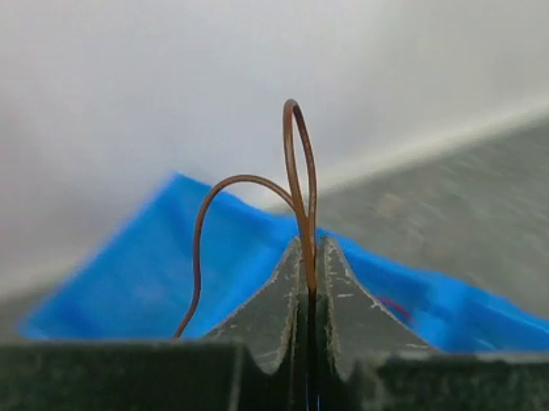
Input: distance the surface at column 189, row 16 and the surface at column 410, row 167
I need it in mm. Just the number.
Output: 316
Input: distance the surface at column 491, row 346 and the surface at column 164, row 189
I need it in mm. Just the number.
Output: 346
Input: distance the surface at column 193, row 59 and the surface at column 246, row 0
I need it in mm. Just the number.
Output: 79
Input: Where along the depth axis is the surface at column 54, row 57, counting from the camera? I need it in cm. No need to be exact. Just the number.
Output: 49
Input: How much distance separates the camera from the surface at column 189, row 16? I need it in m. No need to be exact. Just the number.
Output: 0.49
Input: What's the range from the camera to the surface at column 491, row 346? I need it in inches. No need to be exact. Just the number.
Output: 18
